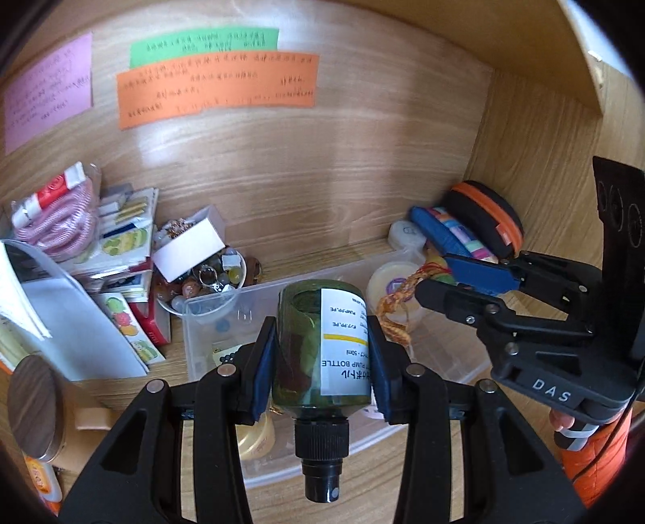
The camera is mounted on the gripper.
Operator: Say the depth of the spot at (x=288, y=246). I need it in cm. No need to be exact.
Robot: 35 cm
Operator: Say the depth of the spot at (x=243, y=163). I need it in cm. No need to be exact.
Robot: 25 cm
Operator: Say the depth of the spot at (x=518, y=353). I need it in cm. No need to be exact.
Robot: 7 cm
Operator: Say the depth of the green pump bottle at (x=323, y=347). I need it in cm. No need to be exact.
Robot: 9 cm
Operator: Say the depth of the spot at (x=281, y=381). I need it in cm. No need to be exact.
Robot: 8 cm
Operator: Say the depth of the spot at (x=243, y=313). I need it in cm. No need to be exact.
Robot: 26 cm
